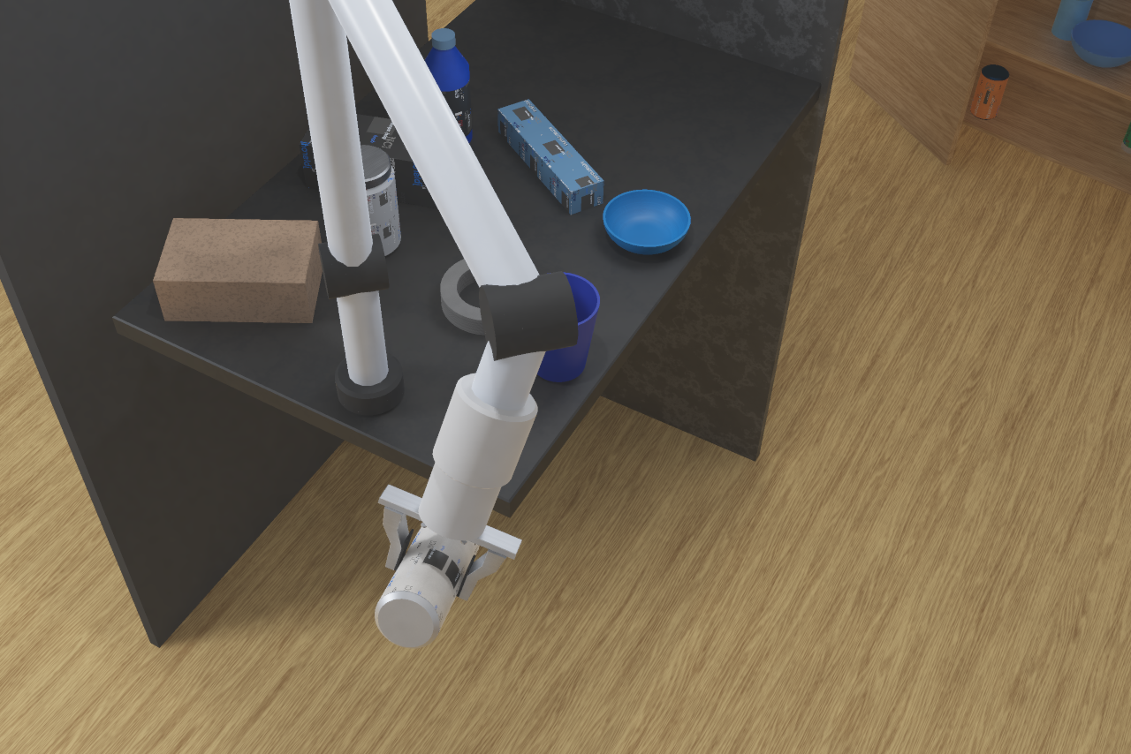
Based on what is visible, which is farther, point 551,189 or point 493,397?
point 551,189

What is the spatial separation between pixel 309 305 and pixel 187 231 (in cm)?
17.5

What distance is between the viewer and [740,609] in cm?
227.9

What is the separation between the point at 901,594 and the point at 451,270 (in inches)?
45.56

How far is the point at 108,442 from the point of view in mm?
1875

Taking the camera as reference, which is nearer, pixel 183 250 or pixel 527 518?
pixel 183 250

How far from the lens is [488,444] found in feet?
3.221

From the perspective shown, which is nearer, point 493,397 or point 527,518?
point 493,397

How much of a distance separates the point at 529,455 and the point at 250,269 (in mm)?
394

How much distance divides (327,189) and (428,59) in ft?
1.673

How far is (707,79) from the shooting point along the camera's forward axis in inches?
74.01

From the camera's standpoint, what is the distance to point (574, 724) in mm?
2126

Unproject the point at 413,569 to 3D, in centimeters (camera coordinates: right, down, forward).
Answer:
(-12.0, 15.3, 104.1)

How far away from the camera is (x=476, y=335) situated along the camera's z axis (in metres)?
1.524

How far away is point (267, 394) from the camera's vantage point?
1470mm

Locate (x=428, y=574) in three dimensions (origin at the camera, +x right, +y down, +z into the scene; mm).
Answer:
(-109, 156, 1038)

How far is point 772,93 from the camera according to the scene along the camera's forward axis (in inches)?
73.18
